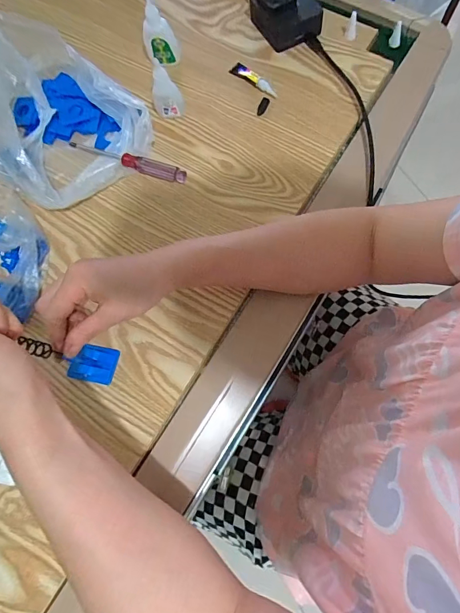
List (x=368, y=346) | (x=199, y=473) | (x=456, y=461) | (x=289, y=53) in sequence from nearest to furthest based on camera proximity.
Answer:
(x=456, y=461) → (x=368, y=346) → (x=289, y=53) → (x=199, y=473)

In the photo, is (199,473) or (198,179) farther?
(199,473)

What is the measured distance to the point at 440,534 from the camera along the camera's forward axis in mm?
221

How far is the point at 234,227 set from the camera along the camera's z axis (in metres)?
0.440

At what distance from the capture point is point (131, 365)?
0.407m

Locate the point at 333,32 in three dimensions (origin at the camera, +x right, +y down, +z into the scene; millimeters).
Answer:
(144, -379, 500)

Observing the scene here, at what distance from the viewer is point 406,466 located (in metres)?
0.266

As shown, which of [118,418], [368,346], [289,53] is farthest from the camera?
[289,53]

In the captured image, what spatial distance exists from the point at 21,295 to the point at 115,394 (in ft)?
0.472

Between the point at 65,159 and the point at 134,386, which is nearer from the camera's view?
the point at 134,386

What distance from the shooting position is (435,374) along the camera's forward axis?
0.909 feet

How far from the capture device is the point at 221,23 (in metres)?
0.531

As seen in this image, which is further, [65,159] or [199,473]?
[199,473]

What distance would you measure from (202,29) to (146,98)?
0.446 feet

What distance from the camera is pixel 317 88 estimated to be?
48.1cm

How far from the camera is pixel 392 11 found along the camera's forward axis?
0.526 meters

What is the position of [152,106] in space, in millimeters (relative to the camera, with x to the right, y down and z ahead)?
(-98, -259, 497)

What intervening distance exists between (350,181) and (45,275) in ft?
1.202

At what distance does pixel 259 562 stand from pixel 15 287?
47.2 centimetres

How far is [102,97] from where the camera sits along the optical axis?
0.467 m

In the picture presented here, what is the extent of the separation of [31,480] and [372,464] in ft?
0.792

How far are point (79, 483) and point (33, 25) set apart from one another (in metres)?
0.491

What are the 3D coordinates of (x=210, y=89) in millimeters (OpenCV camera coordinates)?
(-24, -286, 497)
